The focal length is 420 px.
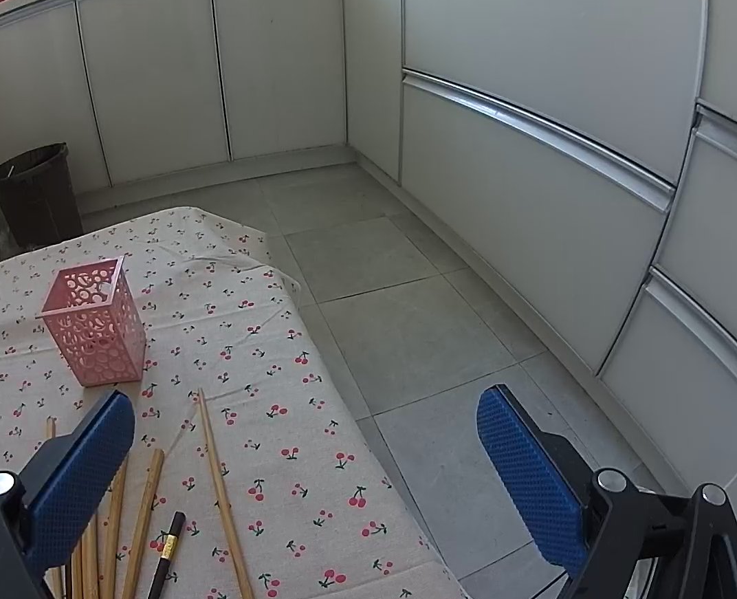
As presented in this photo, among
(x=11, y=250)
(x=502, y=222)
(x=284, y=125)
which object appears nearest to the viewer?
(x=502, y=222)

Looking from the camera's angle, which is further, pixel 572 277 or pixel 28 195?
pixel 28 195

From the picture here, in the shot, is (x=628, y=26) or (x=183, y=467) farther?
(x=628, y=26)

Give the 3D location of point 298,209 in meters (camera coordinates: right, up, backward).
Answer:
(-0.200, 0.259, -1.190)

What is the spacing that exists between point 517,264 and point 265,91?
91.7 cm

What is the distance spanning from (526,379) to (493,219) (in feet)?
1.002

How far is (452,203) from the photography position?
0.910 meters

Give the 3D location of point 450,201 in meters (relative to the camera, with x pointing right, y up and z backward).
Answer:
(0.186, 0.215, -0.914)

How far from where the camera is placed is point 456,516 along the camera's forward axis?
0.527m

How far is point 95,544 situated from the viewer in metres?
0.229

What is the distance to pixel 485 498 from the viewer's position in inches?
21.60

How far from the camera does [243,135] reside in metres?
1.230

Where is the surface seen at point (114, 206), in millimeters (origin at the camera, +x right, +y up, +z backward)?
(-818, 299, -1176)

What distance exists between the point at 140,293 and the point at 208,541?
12.30 inches

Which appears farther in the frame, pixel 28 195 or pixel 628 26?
pixel 28 195

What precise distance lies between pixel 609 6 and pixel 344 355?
2.315ft

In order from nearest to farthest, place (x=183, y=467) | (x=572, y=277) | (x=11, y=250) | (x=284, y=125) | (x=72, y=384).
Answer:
(x=183, y=467) → (x=72, y=384) → (x=572, y=277) → (x=11, y=250) → (x=284, y=125)

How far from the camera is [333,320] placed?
83.0cm

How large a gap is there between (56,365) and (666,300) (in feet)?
2.418

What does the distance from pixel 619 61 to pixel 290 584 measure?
0.642 metres

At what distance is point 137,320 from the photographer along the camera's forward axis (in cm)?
38.6

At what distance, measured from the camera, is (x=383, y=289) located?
3.003 feet

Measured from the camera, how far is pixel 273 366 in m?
0.390
